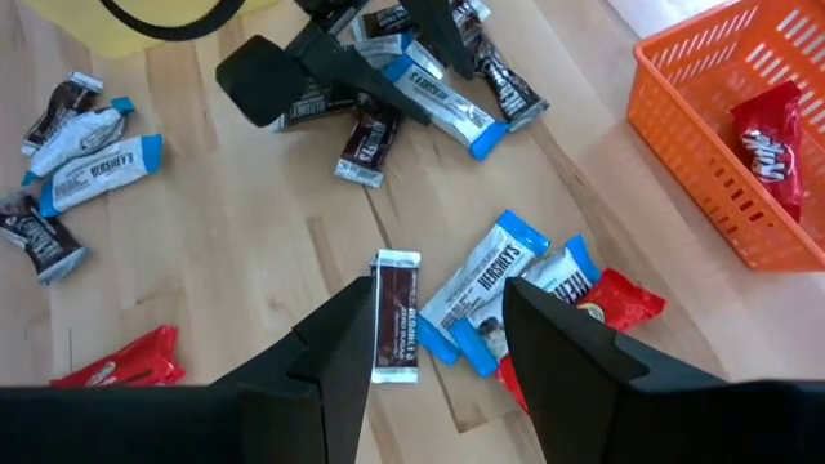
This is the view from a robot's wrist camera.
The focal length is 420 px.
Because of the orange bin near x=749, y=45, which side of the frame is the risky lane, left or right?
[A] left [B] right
B

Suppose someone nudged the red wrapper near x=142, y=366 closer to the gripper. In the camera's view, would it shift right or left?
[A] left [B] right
B

